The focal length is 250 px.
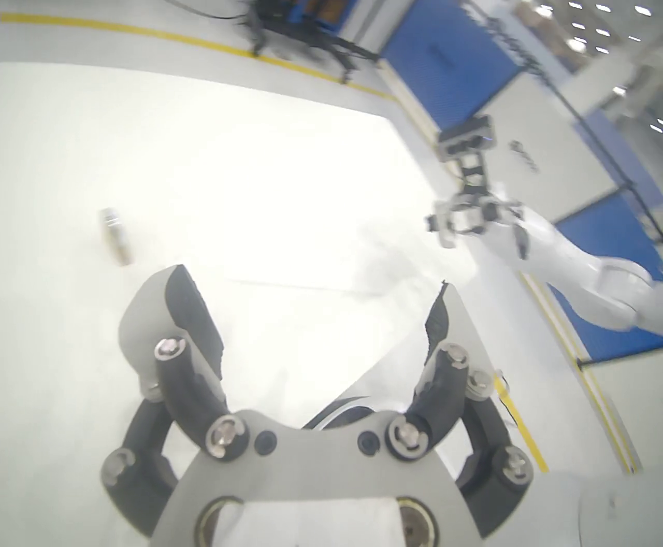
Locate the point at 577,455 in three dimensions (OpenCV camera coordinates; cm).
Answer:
(209.5, 149.6, 178.5)

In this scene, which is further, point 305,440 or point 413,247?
point 413,247

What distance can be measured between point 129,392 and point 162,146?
33.2 cm

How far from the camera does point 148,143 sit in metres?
0.346

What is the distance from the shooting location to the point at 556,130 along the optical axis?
7.000 feet

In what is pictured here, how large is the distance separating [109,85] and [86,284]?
321mm

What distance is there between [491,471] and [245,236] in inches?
14.18

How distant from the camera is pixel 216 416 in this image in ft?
0.228

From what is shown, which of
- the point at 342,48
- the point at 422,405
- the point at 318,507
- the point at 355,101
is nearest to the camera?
the point at 318,507

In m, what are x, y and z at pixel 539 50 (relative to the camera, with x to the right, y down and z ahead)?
(2.574, -2.620, 2.567)

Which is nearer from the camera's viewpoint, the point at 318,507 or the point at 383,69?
the point at 318,507

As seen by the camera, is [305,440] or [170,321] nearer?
[305,440]

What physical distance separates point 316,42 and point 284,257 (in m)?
2.883

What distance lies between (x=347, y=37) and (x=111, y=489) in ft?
13.101

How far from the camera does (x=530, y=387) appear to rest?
181.5 centimetres

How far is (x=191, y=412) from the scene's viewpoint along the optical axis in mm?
67

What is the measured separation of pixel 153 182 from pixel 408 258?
1.634 feet

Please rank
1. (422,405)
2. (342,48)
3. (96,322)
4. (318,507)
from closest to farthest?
1. (318,507)
2. (422,405)
3. (96,322)
4. (342,48)

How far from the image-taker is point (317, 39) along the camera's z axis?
88.27 inches

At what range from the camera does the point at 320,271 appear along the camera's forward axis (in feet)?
1.362

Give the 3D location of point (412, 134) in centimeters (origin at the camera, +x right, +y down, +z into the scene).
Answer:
(108.4, -165.2, 291.8)

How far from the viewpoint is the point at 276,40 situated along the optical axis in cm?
221.8

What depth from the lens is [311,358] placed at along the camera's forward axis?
1.140 feet
